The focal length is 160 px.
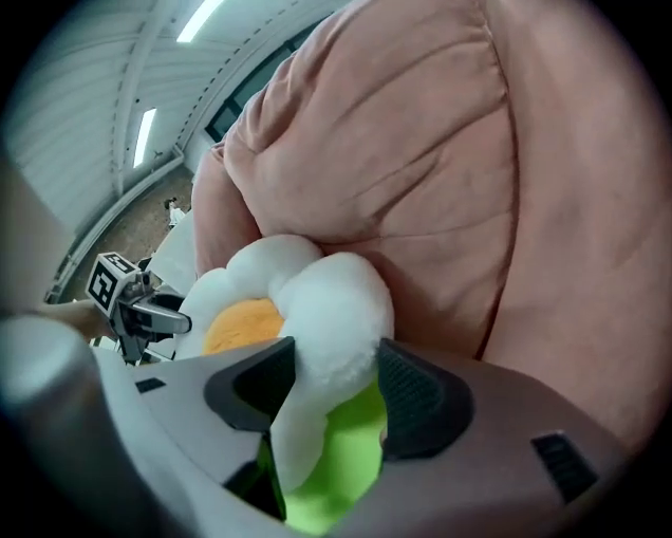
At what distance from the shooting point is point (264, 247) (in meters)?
0.180

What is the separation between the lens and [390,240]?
135mm

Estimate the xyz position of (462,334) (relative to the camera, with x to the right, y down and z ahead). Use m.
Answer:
(0.103, 0.054, 0.106)

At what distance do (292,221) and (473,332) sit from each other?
0.213 meters

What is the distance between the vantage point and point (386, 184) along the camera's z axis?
10.0 centimetres

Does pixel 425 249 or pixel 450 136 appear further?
pixel 425 249

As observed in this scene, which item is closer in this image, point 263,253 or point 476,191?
point 476,191

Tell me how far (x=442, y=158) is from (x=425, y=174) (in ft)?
0.049

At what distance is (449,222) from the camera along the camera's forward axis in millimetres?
88

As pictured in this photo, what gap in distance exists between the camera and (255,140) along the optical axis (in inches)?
5.33

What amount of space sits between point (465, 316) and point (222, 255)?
367 millimetres

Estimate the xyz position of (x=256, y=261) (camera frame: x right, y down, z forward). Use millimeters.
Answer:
(-92, -8, 174)

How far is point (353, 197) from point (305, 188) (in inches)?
2.01

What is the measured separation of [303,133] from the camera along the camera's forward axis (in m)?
0.105

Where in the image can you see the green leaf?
(337, 453)

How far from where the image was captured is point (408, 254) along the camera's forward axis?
0.409 ft

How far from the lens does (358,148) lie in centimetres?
9.3

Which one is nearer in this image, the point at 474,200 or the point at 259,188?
the point at 474,200
